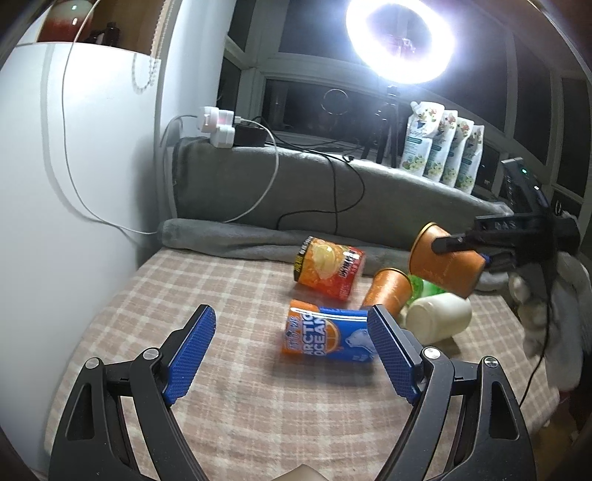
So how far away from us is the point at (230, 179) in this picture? 40.5 cm
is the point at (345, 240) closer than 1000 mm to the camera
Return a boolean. true
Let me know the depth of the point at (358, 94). 93.3 cm
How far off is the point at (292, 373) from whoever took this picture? 23.2 cm
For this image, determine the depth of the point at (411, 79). 35.3 cm
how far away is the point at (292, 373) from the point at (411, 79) 59.3 cm
